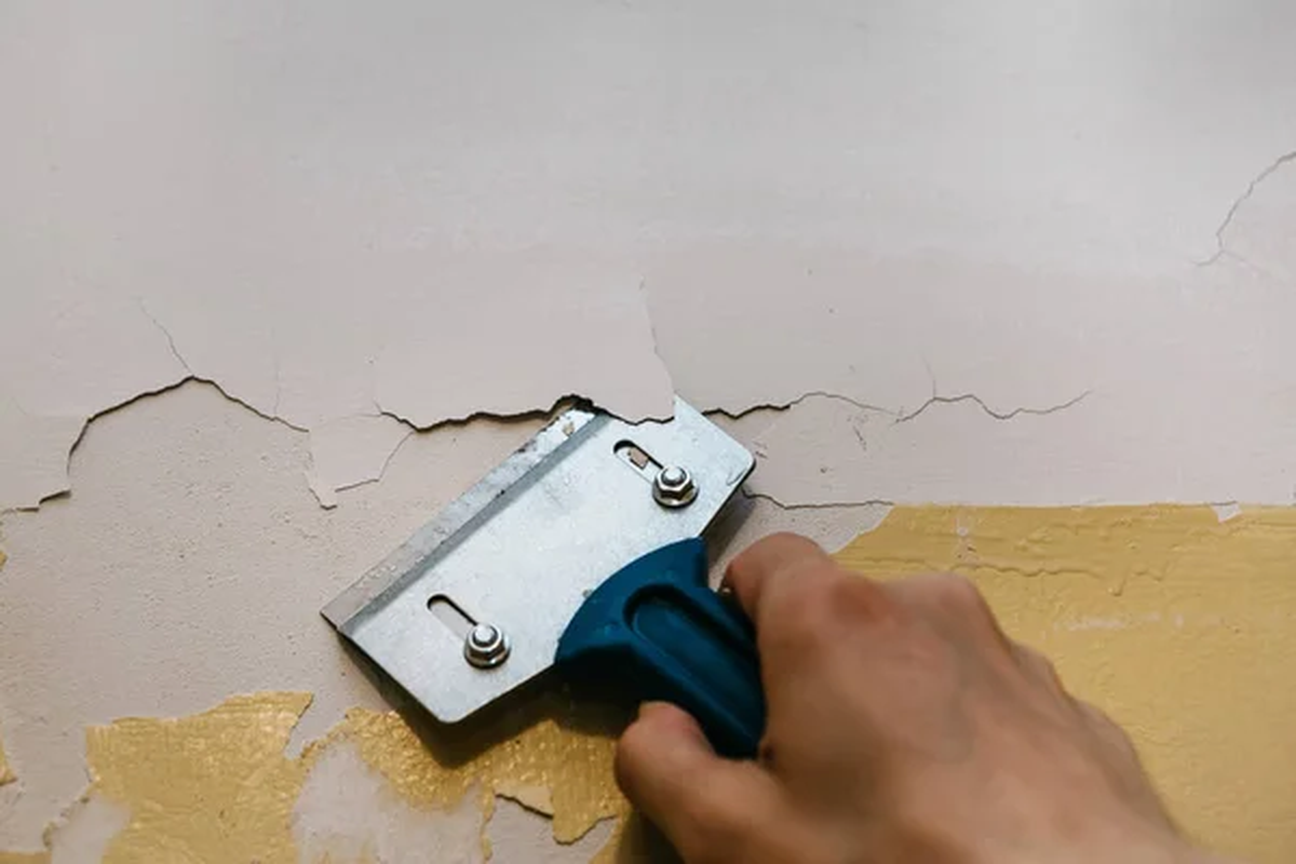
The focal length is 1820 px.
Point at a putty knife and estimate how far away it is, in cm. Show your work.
Location: (571, 577)
Opposite edges: (325, 616), (705, 556)
Size in the image = √((705 - 325)² + (616 - 556)²) = 385 px
True size ≈ 9.5 cm
Depth = focal length × true size / size in the image = 1820 × 9.5 / 385 = 44.9 cm
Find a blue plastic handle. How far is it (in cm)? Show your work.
Location: (672, 646)
Opposite edges: (599, 588), (763, 718)
Size in the image = √((763 - 599)² + (718 - 588)²) = 209 px
True size ≈ 5.0 cm
Depth = focal length × true size / size in the image = 1820 × 5.0 / 209 = 43.5 cm
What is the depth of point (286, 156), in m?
0.51
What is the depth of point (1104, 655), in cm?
46.7
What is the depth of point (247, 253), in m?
0.49
